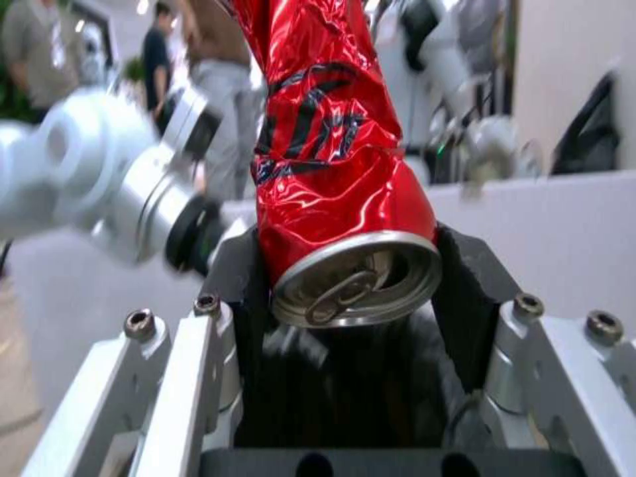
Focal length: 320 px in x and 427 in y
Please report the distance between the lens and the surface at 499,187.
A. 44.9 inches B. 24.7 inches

B.

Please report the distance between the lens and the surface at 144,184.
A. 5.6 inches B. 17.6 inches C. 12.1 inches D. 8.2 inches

C.

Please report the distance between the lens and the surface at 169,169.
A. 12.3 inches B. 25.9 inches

A.

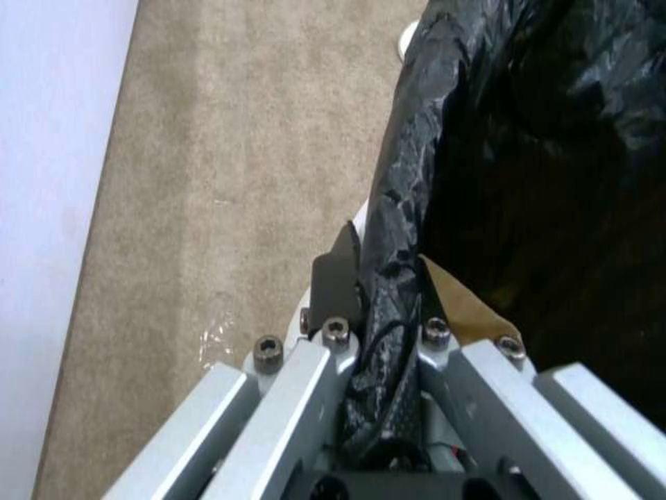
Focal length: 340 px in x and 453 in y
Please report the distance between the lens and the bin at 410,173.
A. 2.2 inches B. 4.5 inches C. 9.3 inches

B.

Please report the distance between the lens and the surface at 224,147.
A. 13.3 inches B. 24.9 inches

B.

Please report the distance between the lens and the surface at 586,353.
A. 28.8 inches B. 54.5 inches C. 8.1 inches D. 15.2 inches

C.

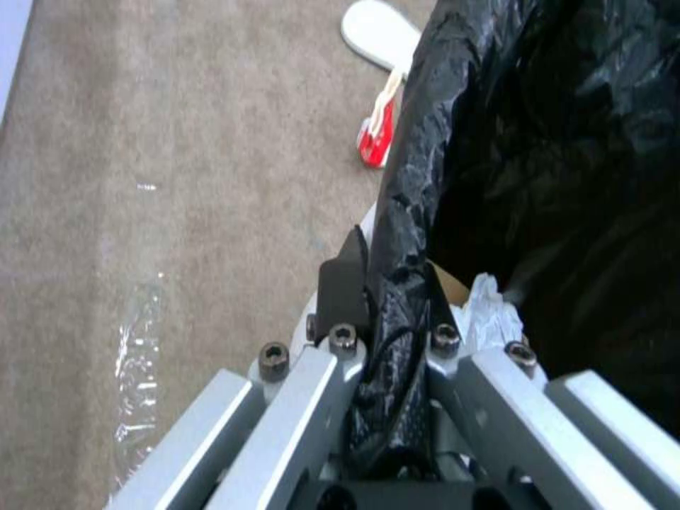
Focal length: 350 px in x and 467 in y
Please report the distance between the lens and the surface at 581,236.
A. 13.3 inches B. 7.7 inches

B.

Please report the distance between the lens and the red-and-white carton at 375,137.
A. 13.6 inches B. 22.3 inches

B.

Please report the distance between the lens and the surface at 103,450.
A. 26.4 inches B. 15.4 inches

B.

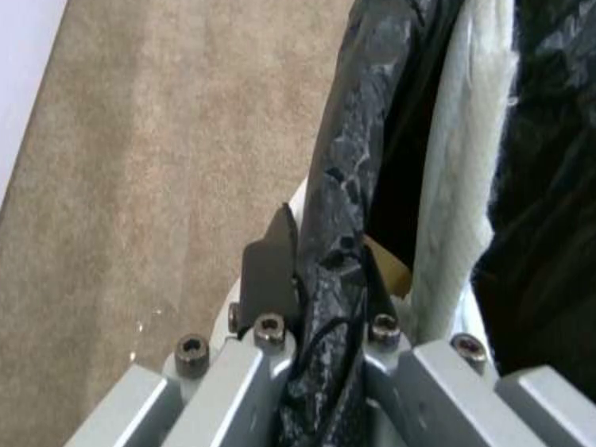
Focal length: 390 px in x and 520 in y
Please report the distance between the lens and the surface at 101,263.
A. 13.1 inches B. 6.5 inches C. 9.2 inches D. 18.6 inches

D.

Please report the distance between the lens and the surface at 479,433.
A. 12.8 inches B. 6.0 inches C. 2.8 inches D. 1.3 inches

C.

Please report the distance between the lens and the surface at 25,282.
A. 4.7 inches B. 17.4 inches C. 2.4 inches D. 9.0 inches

B.

